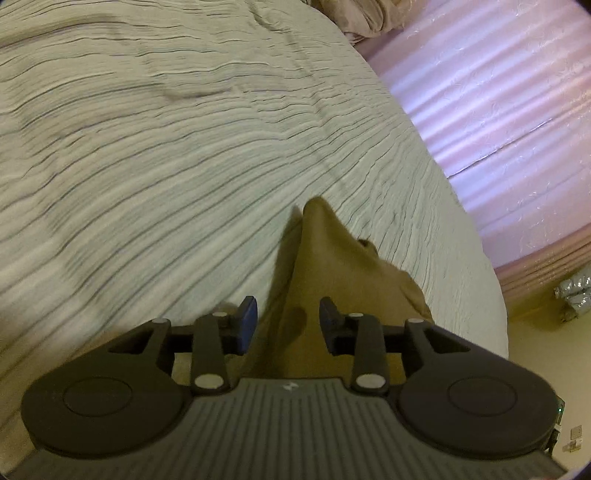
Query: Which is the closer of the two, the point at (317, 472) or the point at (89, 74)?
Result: The point at (317, 472)
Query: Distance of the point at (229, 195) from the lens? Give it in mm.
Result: Roughly 189 millimeters
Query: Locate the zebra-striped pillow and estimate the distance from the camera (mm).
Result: I can't tell, because I don't see any zebra-striped pillow.
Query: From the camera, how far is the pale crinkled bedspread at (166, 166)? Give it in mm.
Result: Roughly 161 millimeters
